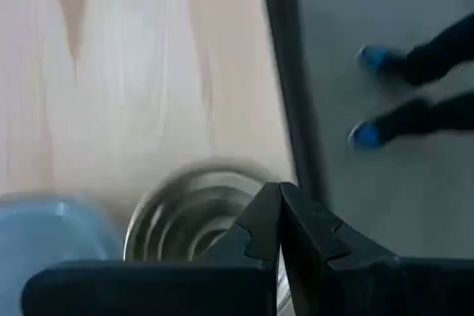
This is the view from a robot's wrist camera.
Q: In the wrist camera image, what side-to-side and up-down translation aligns the tool tip with the blue-grey tin at pixel (6, 251)?
1) right by 4.6 inches; down by 1.4 inches 2) left by 4.6 inches; down by 1.4 inches 3) right by 4.6 inches; up by 1.4 inches 4) left by 4.6 inches; up by 1.4 inches
A: 2)
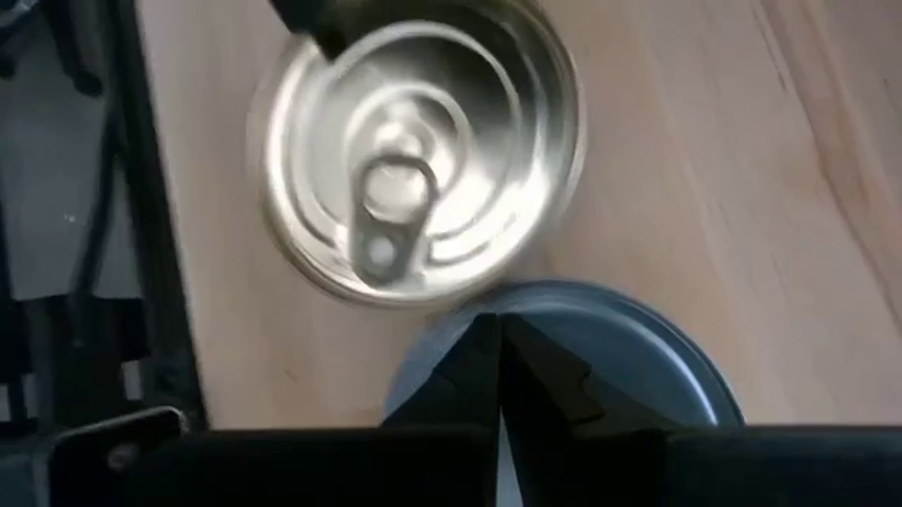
Q: In the wrist camera image, what side-to-side and up-down translation aligns the tool tip with the blue-grey tin at pixel (620, 345)?
1) left by 1.1 inches; down by 0.0 inches 2) right by 1.1 inches; down by 0.0 inches
A: 2)
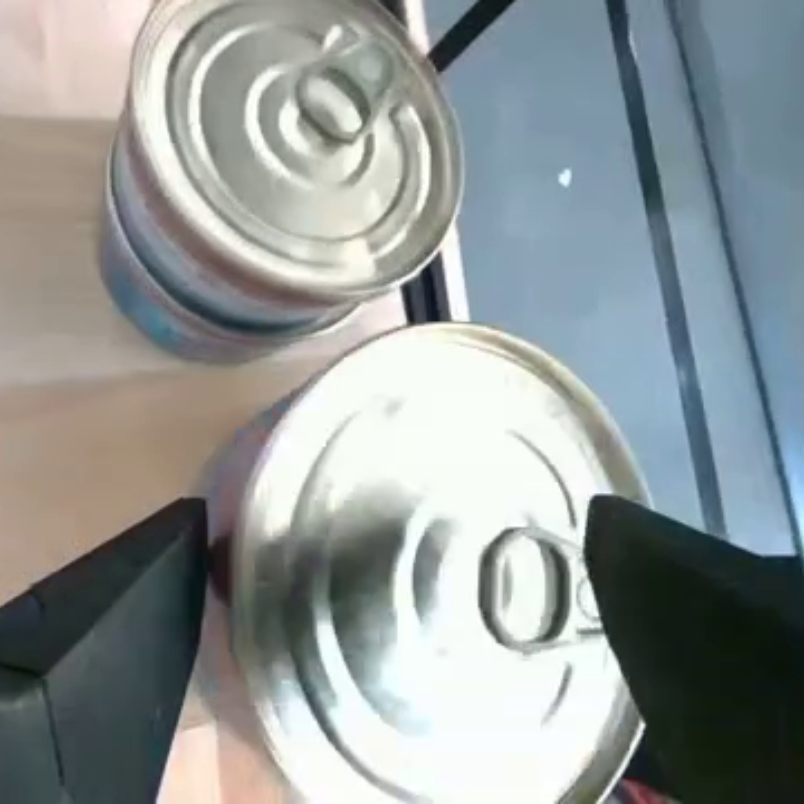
Q: In the wrist camera image, what side-to-side and up-down translation aligns the tool tip with the flat round silver tin at pixel (427, 561)?
A: Right by 0.2 inches; down by 0.6 inches.
